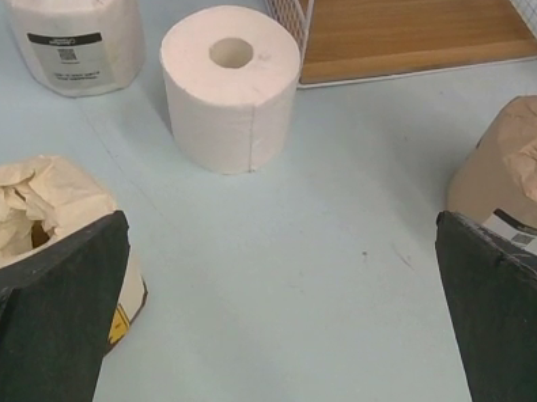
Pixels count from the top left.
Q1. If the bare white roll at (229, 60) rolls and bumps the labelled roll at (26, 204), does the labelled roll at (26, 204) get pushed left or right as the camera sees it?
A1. Left.

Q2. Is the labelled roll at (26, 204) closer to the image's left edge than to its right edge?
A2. Yes.

